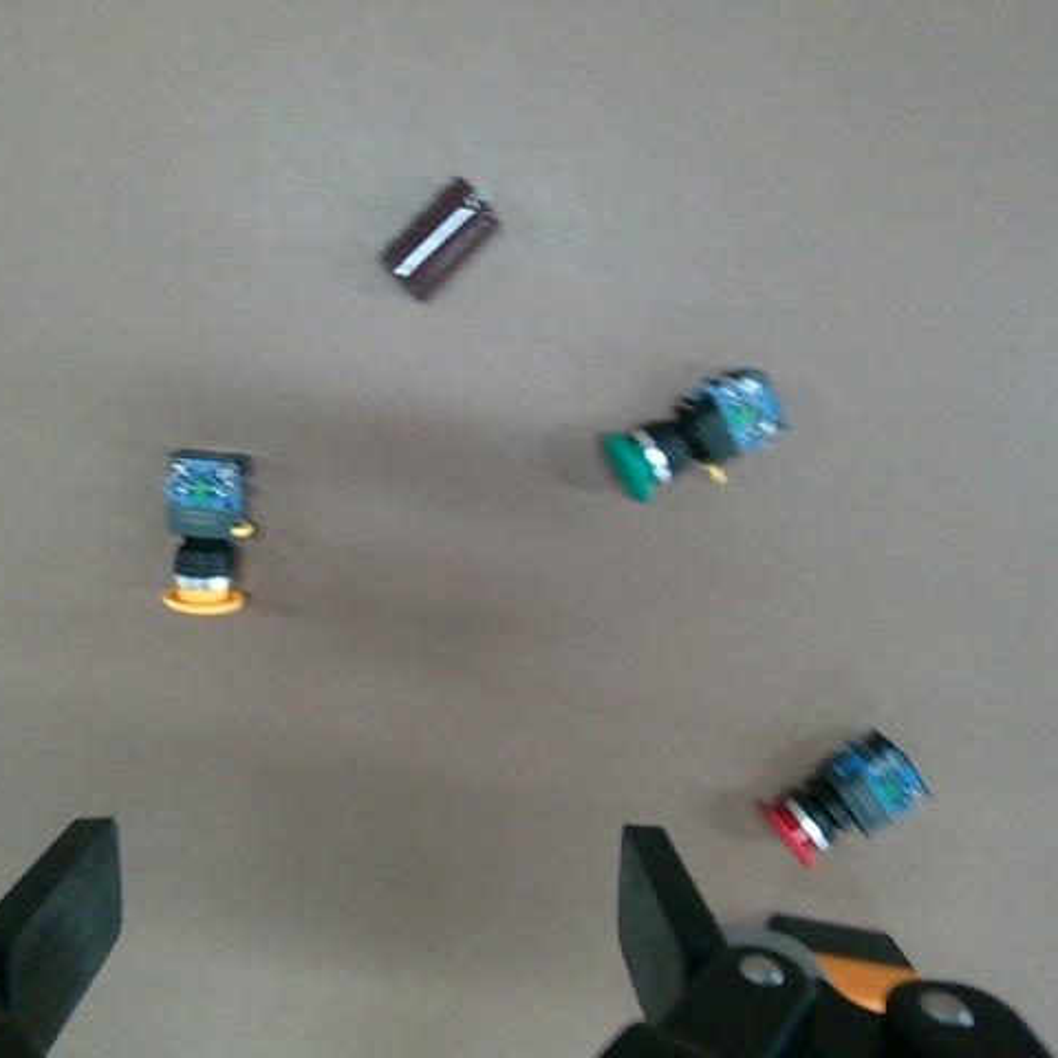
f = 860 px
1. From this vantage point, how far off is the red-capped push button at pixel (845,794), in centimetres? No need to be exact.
45 cm
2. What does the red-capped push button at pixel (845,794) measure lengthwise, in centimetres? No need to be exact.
8 cm
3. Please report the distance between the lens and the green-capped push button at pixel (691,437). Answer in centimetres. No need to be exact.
41 cm
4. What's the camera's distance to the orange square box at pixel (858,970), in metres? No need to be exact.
0.47 m
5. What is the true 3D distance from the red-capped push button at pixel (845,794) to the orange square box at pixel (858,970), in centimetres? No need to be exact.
11 cm
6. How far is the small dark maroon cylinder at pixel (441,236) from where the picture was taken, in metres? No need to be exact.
0.38 m
